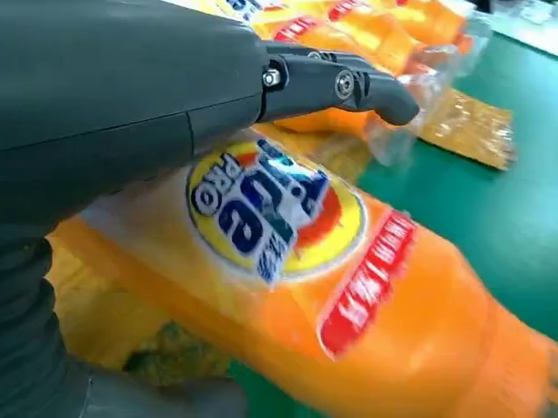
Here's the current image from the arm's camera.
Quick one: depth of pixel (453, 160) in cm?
24.9
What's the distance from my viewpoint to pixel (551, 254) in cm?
20.9
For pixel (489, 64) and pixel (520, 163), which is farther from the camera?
pixel (489, 64)
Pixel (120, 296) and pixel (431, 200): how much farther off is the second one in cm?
6.3
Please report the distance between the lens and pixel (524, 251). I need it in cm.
20.7
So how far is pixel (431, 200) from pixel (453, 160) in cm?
4.8
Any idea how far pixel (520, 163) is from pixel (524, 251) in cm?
8.4
